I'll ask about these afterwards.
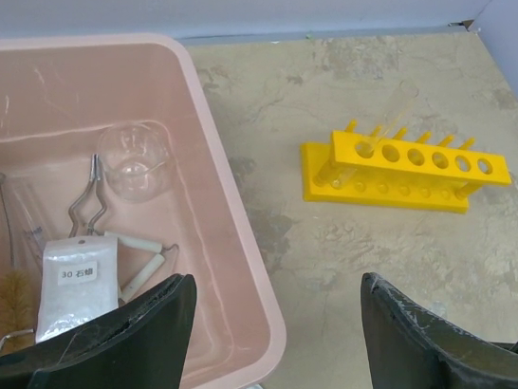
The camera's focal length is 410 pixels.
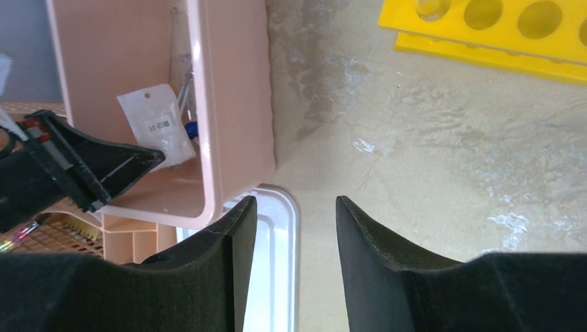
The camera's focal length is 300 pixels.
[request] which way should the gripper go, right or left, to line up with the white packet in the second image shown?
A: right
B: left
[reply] B
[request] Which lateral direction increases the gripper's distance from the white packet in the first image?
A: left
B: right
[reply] B
